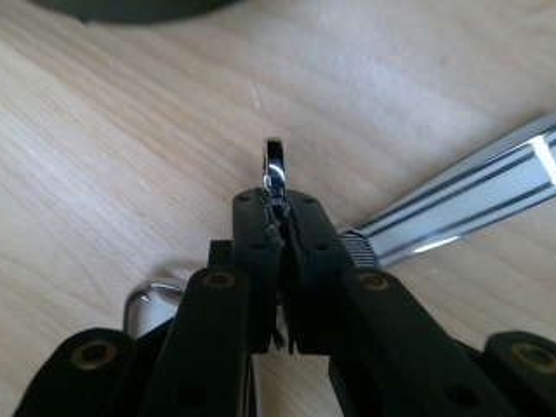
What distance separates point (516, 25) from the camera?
0.389 feet

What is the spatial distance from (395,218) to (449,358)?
0.214 feet

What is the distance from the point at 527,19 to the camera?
0.389ft

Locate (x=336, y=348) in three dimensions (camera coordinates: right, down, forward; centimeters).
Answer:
(1.1, 2.8, 7.7)

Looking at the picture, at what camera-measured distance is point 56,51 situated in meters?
0.110

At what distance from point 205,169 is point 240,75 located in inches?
1.20

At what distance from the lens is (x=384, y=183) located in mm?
119

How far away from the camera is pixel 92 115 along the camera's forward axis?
0.112 meters

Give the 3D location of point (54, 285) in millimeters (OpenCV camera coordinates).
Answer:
(-72, 25, 114)

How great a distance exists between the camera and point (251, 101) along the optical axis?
4.52 inches

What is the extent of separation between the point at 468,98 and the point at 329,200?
0.052 m

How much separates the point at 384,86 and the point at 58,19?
0.334 ft

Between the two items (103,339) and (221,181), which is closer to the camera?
(103,339)

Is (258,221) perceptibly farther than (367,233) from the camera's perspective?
No

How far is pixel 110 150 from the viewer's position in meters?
0.113

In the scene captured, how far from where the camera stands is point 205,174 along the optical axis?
0.115 meters

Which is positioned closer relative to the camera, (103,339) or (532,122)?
(103,339)
